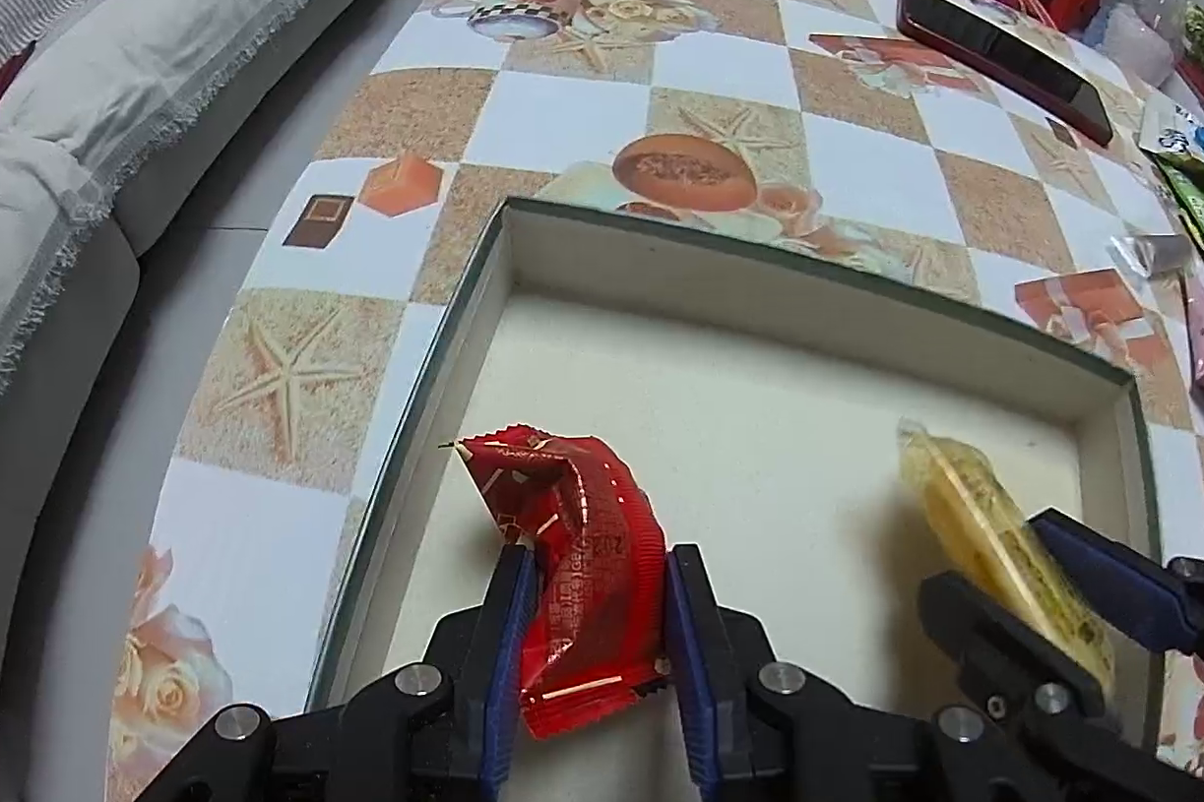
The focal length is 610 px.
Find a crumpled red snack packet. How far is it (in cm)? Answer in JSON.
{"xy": [578, 549], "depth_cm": 10.3}
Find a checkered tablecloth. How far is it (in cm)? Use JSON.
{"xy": [711, 37], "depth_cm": 24.7}
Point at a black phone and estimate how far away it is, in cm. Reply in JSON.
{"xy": [1006, 57], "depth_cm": 26.2}
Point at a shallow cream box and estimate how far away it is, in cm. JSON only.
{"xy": [770, 293], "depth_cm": 15.7}
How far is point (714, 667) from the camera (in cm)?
8.1
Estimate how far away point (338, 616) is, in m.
0.107
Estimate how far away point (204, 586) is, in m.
0.136
